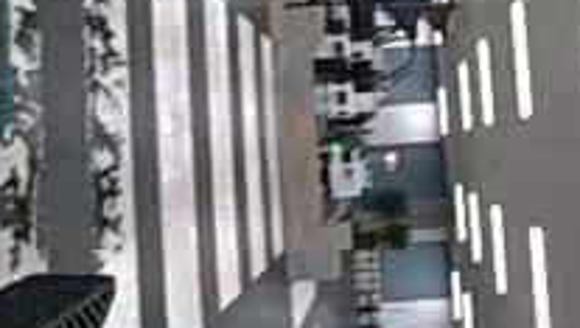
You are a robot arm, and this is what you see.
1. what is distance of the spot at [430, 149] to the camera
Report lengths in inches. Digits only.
540.6
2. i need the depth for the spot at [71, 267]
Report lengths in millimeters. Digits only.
2343
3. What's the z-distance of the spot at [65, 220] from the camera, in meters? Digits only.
2.324
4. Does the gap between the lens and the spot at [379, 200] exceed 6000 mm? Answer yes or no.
Yes.
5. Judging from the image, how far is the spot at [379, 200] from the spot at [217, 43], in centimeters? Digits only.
985.3
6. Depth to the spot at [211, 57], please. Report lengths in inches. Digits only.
167.0
